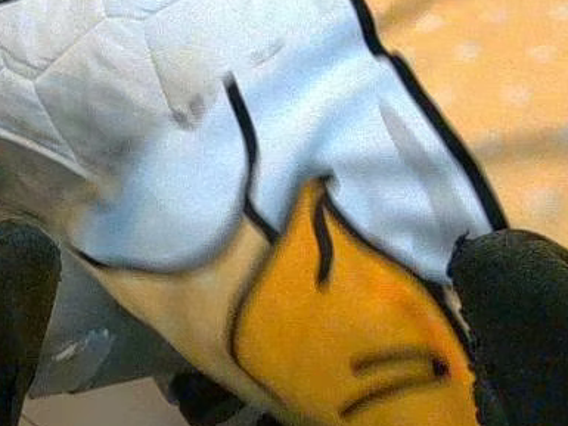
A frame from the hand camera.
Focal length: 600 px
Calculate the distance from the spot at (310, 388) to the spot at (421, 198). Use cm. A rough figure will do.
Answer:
9
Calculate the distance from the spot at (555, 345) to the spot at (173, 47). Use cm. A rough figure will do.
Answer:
32
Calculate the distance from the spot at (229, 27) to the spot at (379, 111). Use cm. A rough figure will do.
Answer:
12
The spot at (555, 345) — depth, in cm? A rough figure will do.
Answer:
8
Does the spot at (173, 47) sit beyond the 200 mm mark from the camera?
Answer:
Yes
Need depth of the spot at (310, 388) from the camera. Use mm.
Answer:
264
